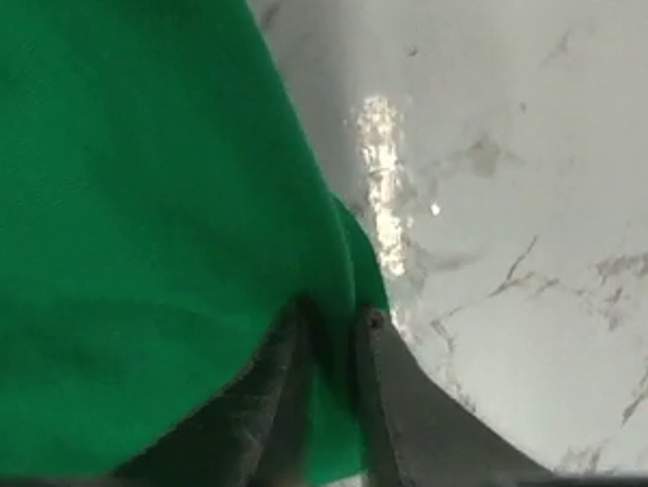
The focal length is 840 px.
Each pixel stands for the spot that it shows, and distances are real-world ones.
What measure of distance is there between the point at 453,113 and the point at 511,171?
19 mm

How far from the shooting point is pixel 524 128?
0.182 metres

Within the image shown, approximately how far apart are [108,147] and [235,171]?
0.025 m

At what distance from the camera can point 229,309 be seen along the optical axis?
6.57 inches

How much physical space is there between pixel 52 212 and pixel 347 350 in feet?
0.206

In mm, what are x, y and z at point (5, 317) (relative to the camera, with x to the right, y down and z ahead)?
(-64, 15, 171)

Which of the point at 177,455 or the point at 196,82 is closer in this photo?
the point at 177,455

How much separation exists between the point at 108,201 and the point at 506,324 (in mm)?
93

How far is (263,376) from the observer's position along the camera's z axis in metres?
0.110

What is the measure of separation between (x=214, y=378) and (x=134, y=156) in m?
0.048

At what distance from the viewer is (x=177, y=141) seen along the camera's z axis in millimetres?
160

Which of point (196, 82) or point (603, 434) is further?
point (603, 434)

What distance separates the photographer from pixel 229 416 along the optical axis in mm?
96

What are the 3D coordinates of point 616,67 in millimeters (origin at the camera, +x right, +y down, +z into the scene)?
(63, -38, 179)

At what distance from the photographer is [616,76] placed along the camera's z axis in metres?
0.180

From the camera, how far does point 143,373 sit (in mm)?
175

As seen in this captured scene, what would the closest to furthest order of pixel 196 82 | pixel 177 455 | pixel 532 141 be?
pixel 177 455 < pixel 196 82 < pixel 532 141

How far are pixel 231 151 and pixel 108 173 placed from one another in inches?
0.95

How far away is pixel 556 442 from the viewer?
0.203 metres

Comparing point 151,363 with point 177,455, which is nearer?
point 177,455

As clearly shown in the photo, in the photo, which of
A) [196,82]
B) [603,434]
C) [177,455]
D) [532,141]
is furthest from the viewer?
[603,434]

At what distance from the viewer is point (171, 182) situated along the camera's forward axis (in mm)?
162

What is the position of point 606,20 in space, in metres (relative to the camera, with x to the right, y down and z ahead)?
(0.060, -0.048, 0.176)
